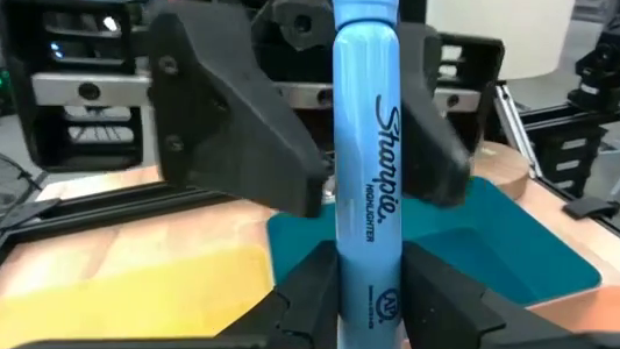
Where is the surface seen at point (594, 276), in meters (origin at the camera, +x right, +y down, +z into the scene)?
(0.223, 0.080, 0.279)

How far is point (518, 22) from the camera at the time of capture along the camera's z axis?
0.386 metres

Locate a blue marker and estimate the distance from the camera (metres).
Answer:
(369, 185), 0.087 metres

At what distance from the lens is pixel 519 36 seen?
391 millimetres

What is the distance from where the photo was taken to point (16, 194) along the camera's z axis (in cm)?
212.1

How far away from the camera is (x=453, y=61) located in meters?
0.176

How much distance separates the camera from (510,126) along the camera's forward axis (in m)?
0.555

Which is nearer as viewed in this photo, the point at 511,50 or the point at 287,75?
the point at 287,75

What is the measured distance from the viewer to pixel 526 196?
0.490 meters

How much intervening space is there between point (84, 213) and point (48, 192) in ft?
0.463

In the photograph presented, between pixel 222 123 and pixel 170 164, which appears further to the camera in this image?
pixel 170 164

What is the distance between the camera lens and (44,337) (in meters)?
0.348

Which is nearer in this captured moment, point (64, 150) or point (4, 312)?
point (64, 150)

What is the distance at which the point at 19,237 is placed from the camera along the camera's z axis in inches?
20.40

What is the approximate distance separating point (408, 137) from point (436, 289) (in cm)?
4.0

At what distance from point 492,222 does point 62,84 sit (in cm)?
40.5

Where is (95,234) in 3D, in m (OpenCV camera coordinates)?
(-0.289, 0.082, 0.519)
